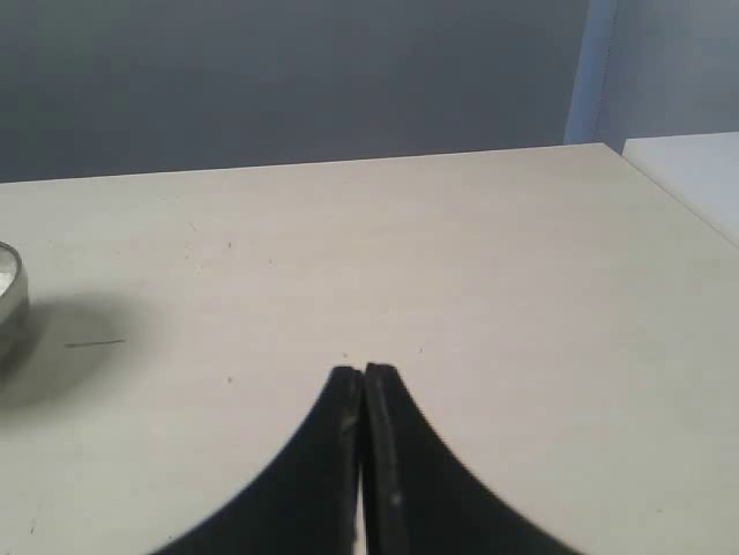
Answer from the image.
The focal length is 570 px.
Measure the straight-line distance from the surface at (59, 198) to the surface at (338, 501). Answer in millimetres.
642
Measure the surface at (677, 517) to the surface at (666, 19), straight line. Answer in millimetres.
696
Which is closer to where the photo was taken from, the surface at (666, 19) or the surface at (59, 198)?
surface at (59, 198)
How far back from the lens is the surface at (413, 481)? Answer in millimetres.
75
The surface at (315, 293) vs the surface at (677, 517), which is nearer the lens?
surface at (677, 517)
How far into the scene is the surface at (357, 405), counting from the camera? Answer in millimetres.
96
